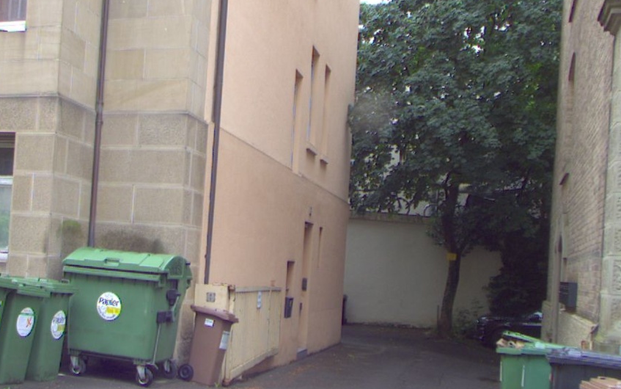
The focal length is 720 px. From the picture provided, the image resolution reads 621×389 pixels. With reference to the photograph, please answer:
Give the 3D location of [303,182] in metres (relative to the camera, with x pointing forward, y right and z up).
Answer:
(15.10, -0.17, 0.23)

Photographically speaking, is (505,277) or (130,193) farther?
(505,277)

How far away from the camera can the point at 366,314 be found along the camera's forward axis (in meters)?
27.7

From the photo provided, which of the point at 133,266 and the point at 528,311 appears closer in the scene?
the point at 133,266

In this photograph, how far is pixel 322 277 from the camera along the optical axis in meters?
17.3

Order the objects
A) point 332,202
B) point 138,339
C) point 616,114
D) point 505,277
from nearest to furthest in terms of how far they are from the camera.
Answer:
point 138,339 → point 616,114 → point 332,202 → point 505,277

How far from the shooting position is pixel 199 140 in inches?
366

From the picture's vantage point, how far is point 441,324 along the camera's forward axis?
78.0 ft

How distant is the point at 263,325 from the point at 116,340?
13.9 ft

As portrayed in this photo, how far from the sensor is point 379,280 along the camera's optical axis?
2776 centimetres

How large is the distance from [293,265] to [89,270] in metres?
7.21

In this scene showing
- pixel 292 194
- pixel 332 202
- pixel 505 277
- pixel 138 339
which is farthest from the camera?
pixel 505 277

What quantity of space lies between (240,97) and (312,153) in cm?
515

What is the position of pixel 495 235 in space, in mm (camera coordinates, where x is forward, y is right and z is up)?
(26885, 6372, -1456)

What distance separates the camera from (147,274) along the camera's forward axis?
8001 millimetres

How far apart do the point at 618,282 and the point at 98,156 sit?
6.04 metres

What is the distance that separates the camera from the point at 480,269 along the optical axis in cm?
2705

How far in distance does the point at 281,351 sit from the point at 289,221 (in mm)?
2406

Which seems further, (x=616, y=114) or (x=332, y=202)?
(x=332, y=202)

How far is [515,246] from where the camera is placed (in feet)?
87.9

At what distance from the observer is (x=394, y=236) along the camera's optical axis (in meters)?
27.8

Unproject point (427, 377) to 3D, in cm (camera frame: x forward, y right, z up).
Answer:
(1458, 227, -347)

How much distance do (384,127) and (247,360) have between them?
9.92 metres
